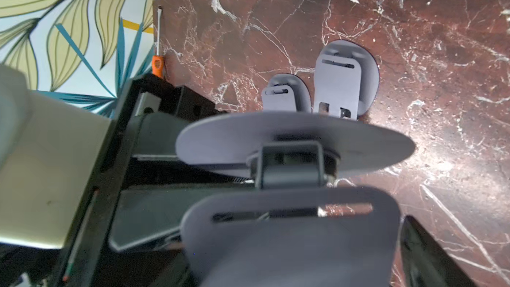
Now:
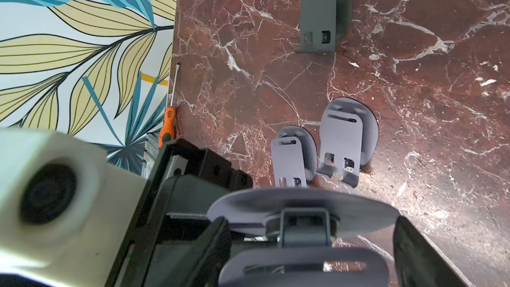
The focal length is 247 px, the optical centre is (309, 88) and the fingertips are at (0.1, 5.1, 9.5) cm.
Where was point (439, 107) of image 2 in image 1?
[452, 49]
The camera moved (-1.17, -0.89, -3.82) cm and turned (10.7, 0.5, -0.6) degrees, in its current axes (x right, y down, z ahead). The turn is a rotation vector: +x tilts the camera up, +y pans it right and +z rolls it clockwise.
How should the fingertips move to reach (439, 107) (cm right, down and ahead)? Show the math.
In image 1: (452, 49)
Lens distortion: small, but non-square pixels can throw off triangulation
Depth by eye ≈ 26.6 cm
Right of the camera = (x - centre x) · depth / focal length = (439 - 309) · 26.6 / 247 = 14.0 cm
Down from the camera = (y - centre y) · depth / focal length = (107 - 88) · 26.6 / 247 = 2.0 cm
From the fingertips = (right, down, depth) - fingertips = (14.0, 2.0, 26.6) - (0.1, 5.1, 9.5) = (13.9, -3.1, 17.1) cm
Would closing now pinch that exact spot? no
